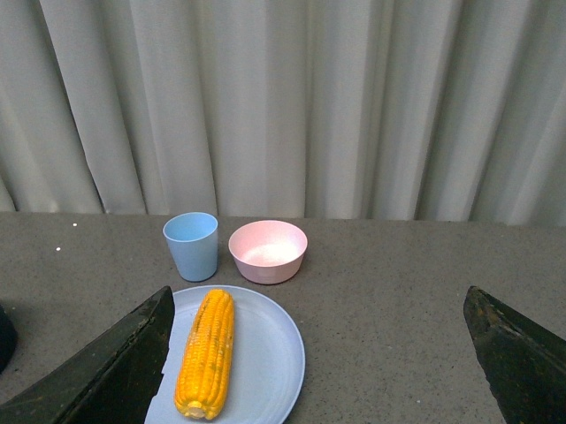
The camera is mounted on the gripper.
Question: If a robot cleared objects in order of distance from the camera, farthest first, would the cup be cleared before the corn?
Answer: yes

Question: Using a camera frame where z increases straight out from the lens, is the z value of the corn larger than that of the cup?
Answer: no

